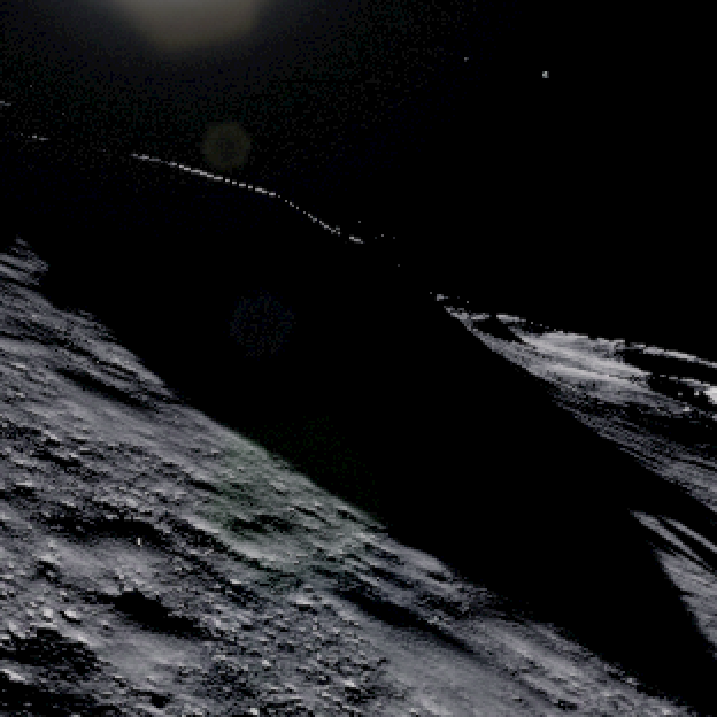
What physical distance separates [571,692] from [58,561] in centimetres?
439

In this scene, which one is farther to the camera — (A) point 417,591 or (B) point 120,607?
(A) point 417,591

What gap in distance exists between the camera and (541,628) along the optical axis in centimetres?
806

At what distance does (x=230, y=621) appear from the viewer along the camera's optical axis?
17.7 ft

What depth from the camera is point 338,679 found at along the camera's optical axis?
5.43 m

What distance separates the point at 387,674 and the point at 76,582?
2307mm

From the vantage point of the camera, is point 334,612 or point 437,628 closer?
point 334,612

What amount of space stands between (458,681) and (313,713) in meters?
1.66

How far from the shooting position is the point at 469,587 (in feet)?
26.9

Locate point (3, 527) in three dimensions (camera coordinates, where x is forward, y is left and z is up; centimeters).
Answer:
(501, 246, -114)

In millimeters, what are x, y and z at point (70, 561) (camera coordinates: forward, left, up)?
(5053, 1982, -1347)

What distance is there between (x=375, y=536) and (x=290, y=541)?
141 centimetres

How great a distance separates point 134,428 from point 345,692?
3.70m

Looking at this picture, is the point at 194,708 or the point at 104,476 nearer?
the point at 194,708

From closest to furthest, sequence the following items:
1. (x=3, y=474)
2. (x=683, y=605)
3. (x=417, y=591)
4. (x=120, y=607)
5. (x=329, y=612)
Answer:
(x=120, y=607) → (x=3, y=474) → (x=329, y=612) → (x=417, y=591) → (x=683, y=605)

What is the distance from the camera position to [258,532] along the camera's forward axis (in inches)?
275

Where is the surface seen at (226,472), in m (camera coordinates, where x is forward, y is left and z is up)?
(7.98, 1.45, -1.15)

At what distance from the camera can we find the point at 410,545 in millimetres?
8541

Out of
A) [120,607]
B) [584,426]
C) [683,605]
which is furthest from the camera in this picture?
[584,426]

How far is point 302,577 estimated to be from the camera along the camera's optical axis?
656cm

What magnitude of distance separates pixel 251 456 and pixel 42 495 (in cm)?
339

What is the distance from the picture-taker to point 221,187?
29260 mm

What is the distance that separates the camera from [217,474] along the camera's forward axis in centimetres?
779
